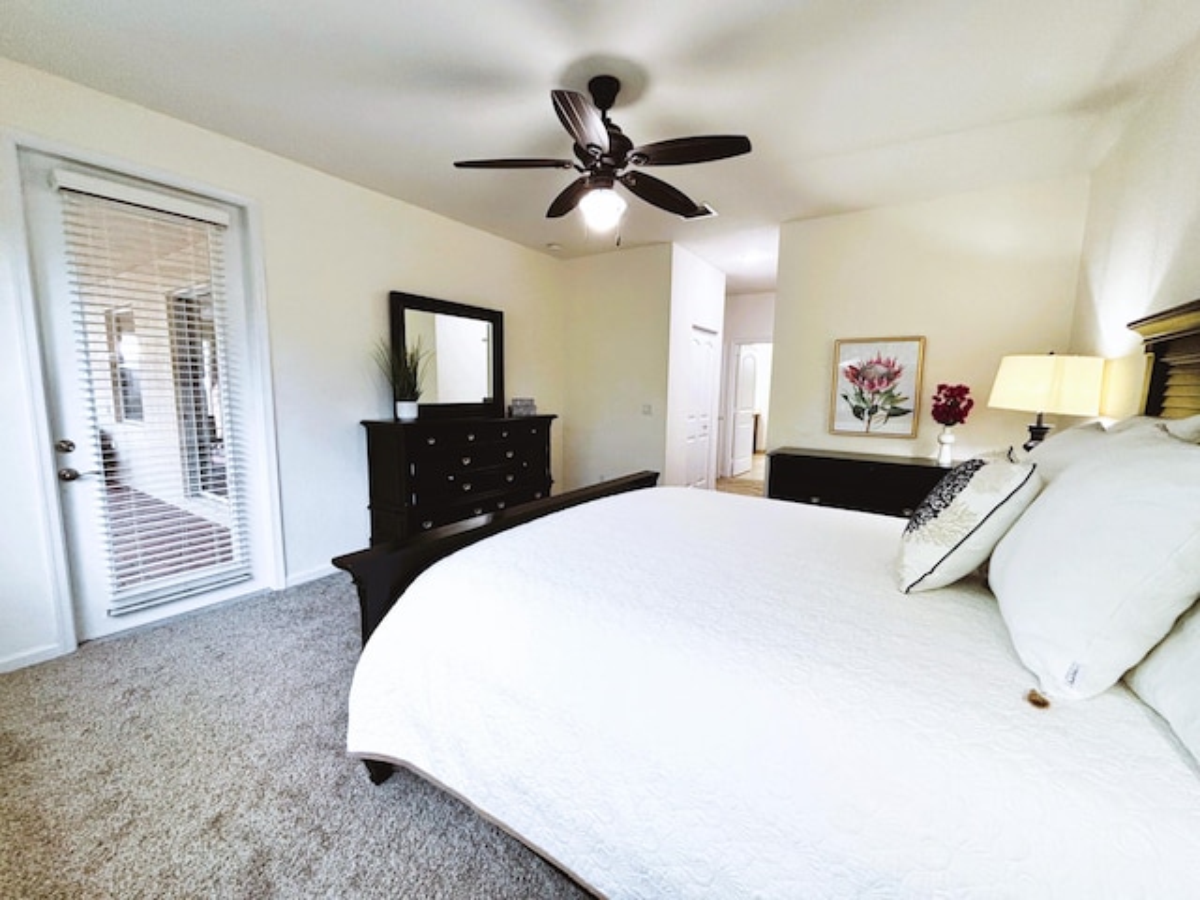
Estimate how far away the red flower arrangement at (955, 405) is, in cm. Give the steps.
Opposite edges: (952, 384), (952, 427)
Physical span ≈ 27.2 cm
Span in pixels = 427 - 384 = 43 px
Focal length ≈ 490 px
Depth = focal length × physical span / span in pixels = 490 × 27.2 / 43 = 310.0 cm
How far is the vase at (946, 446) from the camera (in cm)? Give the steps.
Opposite edges: (946, 426), (945, 467)
Physical span ≈ 26.2 cm
Span in pixels = √((946 - 945)² + (467 - 426)²) = 41 px
Depth = focal length × physical span / span in pixels = 490 × 26.2 / 41 = 313.1 cm
